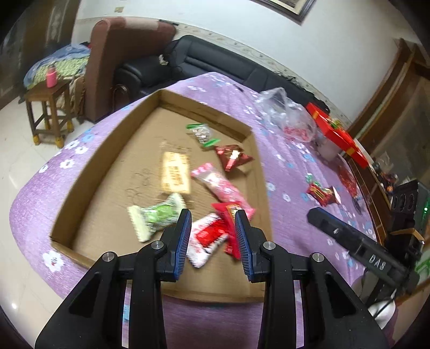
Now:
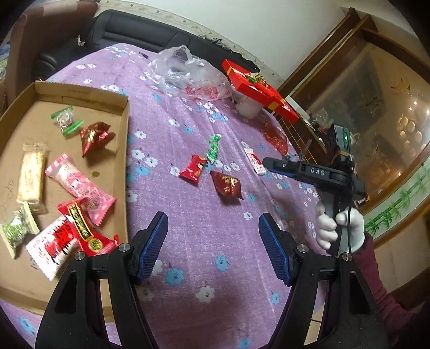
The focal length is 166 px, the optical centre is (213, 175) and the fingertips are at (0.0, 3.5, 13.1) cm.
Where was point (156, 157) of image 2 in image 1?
[273, 184]
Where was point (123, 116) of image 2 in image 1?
[246, 143]
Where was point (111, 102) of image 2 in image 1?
[236, 129]
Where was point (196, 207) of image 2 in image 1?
[299, 227]
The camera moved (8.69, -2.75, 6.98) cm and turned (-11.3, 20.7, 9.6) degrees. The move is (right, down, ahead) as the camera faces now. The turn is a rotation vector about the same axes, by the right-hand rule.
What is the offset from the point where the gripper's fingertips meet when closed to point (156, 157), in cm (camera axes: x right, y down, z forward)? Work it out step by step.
Same point in image 1: (273, 184)
Lens distortion: too large to triangulate
Depth by eye: about 24.9 cm
Right of the camera: about -9.0 cm
Down from the camera: about -2.8 cm
From the fingertips = (right, down, depth) - fingertips = (-9.0, -2.8, 24.9) - (0.0, 3.5, 13.1) = (-9.0, -6.3, 11.8) cm
Between the fingers? no
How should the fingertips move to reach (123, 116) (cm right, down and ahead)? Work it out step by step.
Same point in image 1: (246, 143)
Lens distortion: too large to triangulate
Depth by eye: about 23.3 cm
Right of the camera: about -14.7 cm
Down from the camera: about -9.8 cm
From the fingertips = (right, down, depth) - fingertips = (-14.7, -9.8, 23.3) - (0.0, 3.5, 13.1) = (-14.7, -13.3, 10.2) cm
Between the fingers? no
